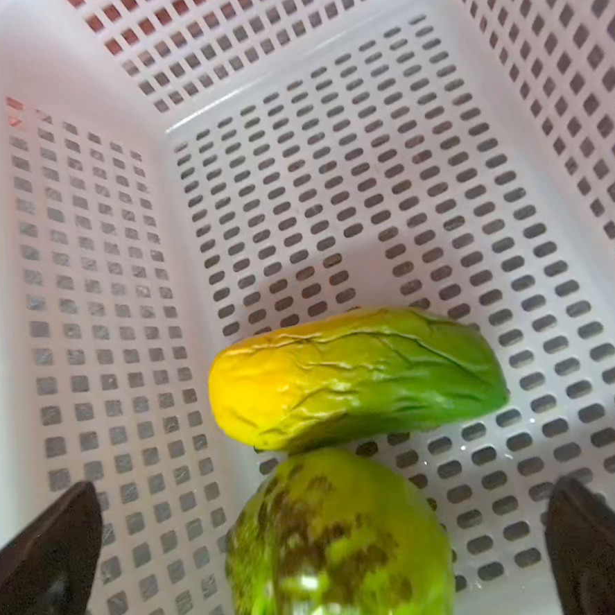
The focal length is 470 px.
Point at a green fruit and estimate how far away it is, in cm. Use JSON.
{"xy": [344, 557], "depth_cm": 13.9}
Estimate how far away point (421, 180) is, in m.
0.246
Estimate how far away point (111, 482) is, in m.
0.172
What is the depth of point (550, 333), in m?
0.210
